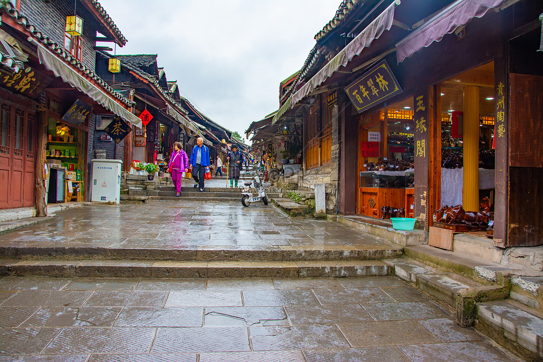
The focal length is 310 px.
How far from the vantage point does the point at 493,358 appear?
256 centimetres

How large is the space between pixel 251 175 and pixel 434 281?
82.9 feet

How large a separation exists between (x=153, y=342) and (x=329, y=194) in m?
6.24

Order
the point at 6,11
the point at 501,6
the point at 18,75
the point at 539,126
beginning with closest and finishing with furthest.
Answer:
1. the point at 501,6
2. the point at 539,126
3. the point at 6,11
4. the point at 18,75

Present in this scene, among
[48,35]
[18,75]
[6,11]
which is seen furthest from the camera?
[48,35]

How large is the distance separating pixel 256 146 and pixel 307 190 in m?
14.0

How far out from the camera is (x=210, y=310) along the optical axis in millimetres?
3248

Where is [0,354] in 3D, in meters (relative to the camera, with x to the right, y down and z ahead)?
(-2.09, 1.34, 2.38)

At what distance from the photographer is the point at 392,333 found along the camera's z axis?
2.91m

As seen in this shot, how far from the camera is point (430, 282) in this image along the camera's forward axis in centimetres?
368

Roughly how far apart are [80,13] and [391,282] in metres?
12.7

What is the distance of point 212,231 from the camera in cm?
588

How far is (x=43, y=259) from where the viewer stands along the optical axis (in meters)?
4.21

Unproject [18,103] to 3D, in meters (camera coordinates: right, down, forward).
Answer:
(-5.47, -1.68, 6.66)

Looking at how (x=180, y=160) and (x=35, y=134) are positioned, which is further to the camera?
(x=180, y=160)

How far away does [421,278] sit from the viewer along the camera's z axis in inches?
152

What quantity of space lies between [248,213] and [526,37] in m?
6.92

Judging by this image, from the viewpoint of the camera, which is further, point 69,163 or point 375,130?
point 69,163

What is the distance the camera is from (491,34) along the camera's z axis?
12.8 ft

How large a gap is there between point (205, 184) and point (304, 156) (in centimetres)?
615

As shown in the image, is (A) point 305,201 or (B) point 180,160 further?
(B) point 180,160

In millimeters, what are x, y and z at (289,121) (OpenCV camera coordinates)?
(868, -2796, 14602)

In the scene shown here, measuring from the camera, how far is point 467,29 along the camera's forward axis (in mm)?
4301
